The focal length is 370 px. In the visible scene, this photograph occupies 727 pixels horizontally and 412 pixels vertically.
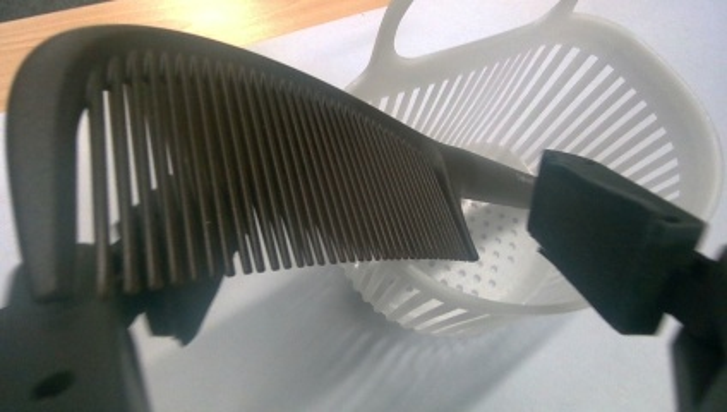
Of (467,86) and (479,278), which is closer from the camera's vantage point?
(467,86)

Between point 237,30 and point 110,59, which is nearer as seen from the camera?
point 110,59

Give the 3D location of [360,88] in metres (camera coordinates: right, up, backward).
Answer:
(-0.001, 0.038, -0.119)

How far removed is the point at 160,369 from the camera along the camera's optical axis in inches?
6.20

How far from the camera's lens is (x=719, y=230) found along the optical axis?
23.2cm

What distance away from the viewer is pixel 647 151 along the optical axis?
148mm

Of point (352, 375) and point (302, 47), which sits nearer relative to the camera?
point (352, 375)

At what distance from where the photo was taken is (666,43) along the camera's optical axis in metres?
0.31

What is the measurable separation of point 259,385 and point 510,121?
0.18 meters

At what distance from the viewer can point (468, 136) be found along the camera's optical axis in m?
0.20

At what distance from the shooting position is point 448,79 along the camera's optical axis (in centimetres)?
14.1

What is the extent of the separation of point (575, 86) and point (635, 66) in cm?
2.4

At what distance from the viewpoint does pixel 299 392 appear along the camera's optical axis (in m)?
0.16

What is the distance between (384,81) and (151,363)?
0.492 feet

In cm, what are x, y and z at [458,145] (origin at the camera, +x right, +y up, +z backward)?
(5.2, 3.3, -20.3)

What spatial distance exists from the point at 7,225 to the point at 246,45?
17.6 centimetres

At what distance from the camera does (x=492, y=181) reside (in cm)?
15.4
